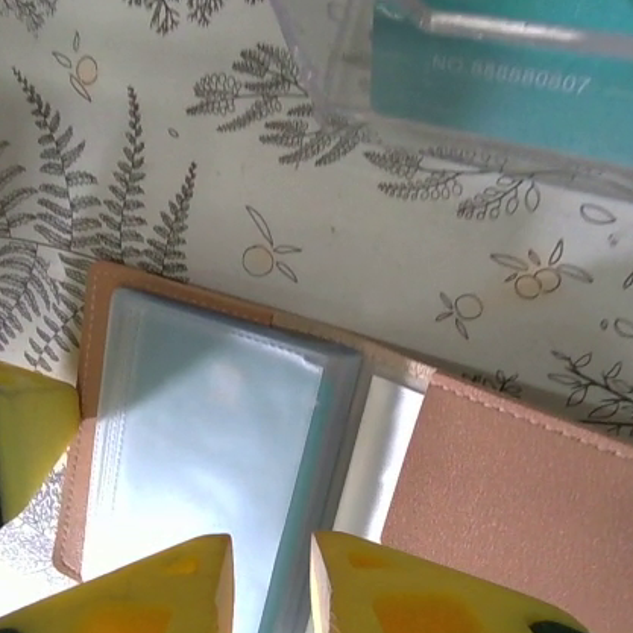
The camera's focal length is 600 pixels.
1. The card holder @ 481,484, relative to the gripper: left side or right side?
Right.
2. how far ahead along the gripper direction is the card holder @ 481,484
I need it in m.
About 0.026 m.
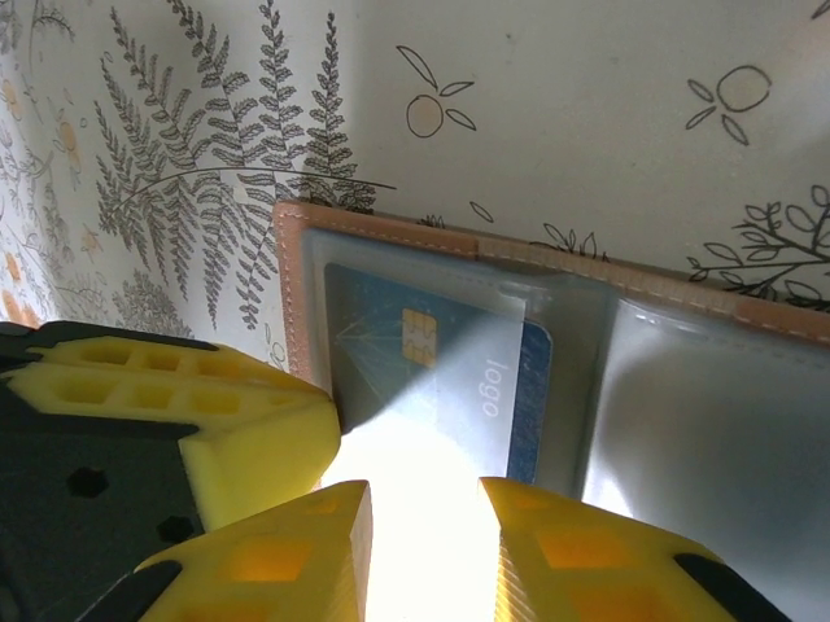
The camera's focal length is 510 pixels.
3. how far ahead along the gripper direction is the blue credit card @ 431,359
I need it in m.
About 0.019 m.
